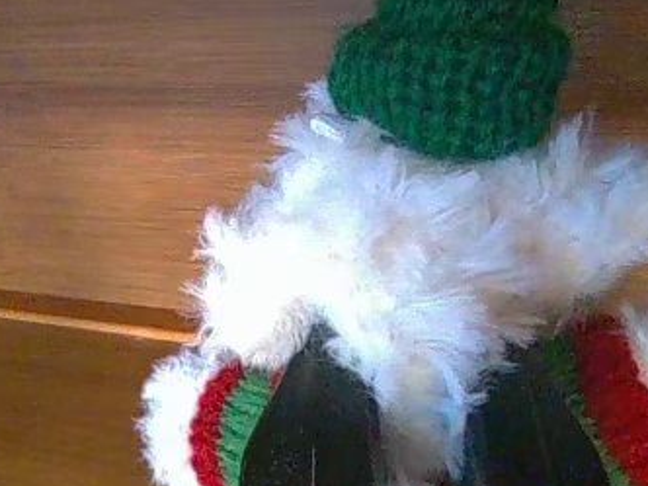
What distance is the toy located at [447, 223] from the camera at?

Estimated at 9.5 cm.

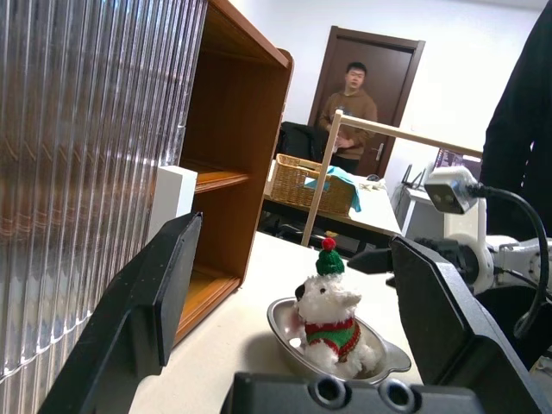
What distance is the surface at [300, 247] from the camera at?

Estimated at 74.4 cm.

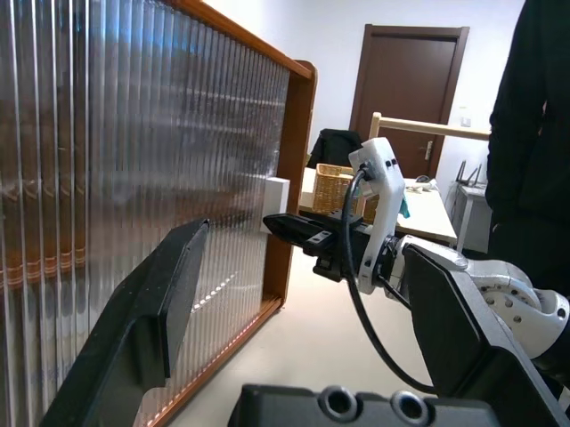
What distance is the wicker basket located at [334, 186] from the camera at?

Estimated at 107.5 cm.

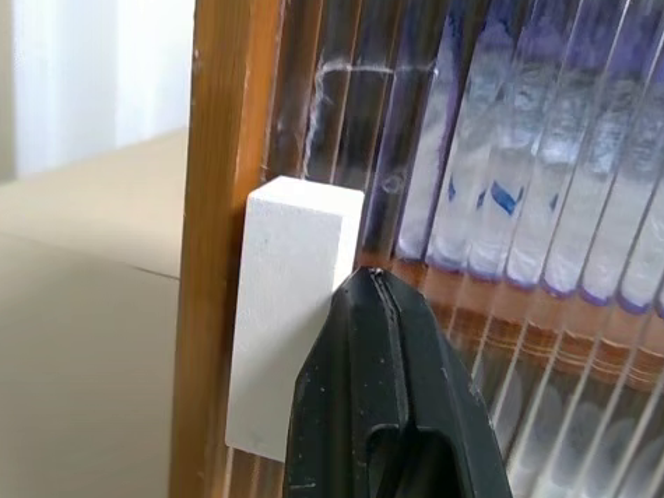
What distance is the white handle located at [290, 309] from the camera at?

Estimated at 10.2 cm.

